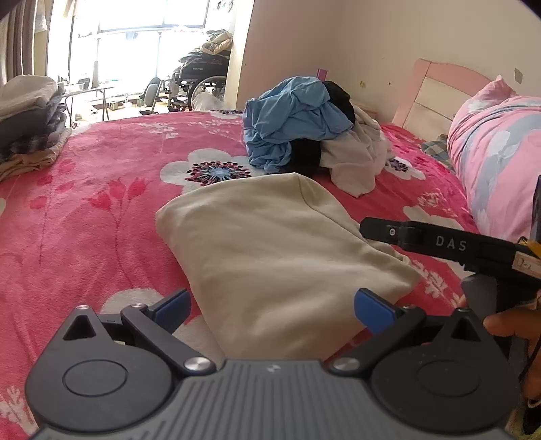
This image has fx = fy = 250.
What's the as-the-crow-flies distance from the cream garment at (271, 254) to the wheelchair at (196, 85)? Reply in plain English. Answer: approx 86.1 inches
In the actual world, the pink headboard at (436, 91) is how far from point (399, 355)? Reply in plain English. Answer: Straight line: 61.8 inches.
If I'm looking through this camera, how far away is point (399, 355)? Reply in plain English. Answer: Looks like 2.3 inches.
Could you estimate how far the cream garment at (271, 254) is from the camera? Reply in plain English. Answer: Depth: 10.0 inches.
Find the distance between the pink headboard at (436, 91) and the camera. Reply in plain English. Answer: It's about 41.2 inches away.
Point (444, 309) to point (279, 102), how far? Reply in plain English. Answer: Around 19.7 inches, point to point.
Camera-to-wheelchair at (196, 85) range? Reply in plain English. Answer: 73.9 inches from the camera.
